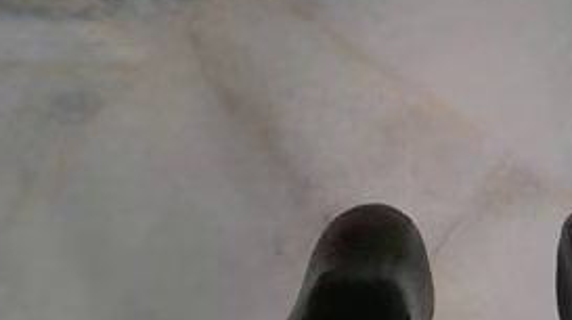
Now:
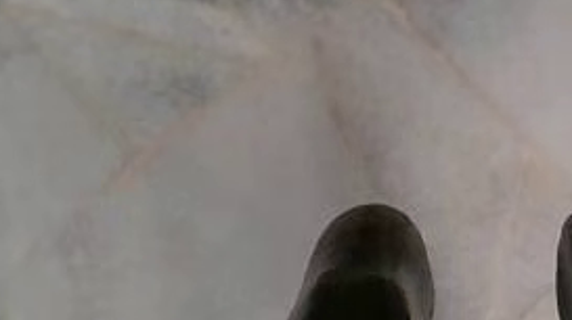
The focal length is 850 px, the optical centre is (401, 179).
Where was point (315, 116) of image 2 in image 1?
[205, 105]
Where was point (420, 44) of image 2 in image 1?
[293, 18]
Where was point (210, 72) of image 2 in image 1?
[95, 84]
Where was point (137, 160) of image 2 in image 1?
[38, 182]
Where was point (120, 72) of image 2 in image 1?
[5, 101]
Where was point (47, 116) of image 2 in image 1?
out of view
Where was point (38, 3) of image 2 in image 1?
out of view
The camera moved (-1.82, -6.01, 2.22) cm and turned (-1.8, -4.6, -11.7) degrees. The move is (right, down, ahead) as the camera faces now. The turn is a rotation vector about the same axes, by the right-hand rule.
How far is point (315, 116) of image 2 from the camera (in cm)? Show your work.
In image 1: (205, 105)
Lens distortion: small
With the camera's turn undone = (205, 105) rotated by (1.8, 4.6, 11.7) degrees = (296, 48)
Disparity in y = 48 − 116 = -68 px
Pixels from centre = 48 − 179 = -131 px
Depth = (focal length × move down − pixels from centre × move ahead) / disparity = (850 × (-6.01) − (-131) × 2.22) / (-68) = (-5108.5 − (-290.82)) / (-68) = -4817.68 / (-68) = 70.8 cm
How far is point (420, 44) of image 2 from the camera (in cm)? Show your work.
In image 1: (293, 18)
Lens distortion: small
With the camera's turn undone = (293, 18) rotated by (1.8, 4.6, 11.7) degrees = (398, -20)
Disparity in y = -20 − 44 = -64 px
Pixels from centre = -20 − 179 = -199 px
Depth = (focal length × move down − pixels from centre × move ahead) / disparity = (850 × (-6.01) − (-199) × 2.22) / (-64) = (-5108.5 − (-441.78)) / (-64) = -4666.72 / (-64) = 72.9 cm
